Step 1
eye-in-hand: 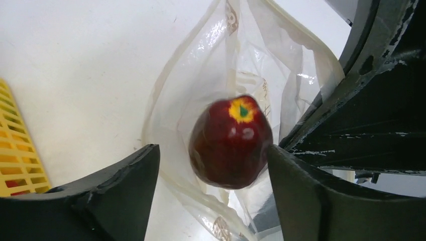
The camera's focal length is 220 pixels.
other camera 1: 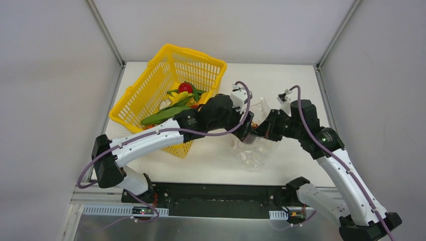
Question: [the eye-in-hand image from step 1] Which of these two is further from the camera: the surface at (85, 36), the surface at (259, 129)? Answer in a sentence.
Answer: The surface at (85, 36) lies farther out.

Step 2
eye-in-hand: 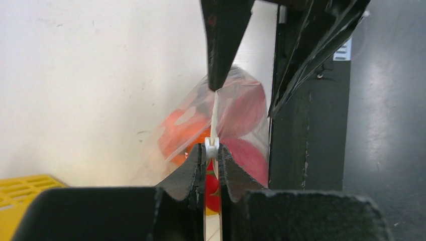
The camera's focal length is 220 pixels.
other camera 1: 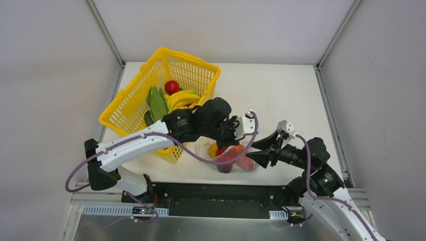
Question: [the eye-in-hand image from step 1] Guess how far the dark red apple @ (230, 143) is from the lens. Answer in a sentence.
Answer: It's 150 mm away.

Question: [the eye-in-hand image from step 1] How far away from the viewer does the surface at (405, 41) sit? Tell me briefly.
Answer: Looks like 90 mm.

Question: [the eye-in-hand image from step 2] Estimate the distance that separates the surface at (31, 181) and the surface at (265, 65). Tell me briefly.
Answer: ~460 mm

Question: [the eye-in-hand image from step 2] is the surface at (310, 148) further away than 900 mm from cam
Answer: no

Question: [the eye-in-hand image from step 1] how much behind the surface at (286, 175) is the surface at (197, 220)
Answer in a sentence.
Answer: I'd say 255 mm.

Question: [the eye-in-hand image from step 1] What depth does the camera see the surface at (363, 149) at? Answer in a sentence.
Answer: That's 127 mm.

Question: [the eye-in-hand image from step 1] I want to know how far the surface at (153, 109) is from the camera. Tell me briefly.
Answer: Estimated at 378 mm.

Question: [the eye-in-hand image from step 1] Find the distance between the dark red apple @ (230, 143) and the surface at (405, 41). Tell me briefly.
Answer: 103 mm

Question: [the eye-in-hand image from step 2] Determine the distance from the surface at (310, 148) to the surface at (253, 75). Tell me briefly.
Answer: Around 166 mm, point to point.

